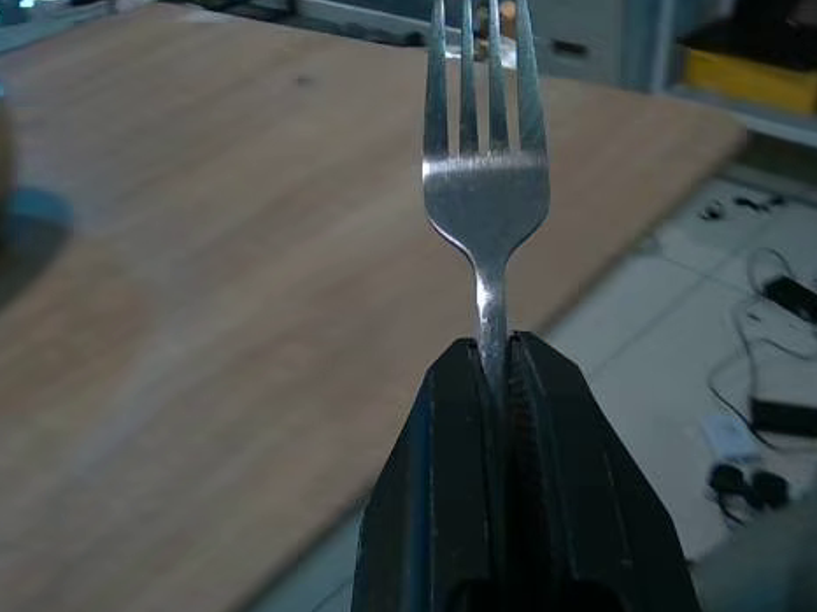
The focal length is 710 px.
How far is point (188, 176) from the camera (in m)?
0.362
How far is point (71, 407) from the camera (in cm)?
23.8
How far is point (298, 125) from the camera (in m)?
0.389
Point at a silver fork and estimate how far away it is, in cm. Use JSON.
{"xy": [486, 197], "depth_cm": 12.3}
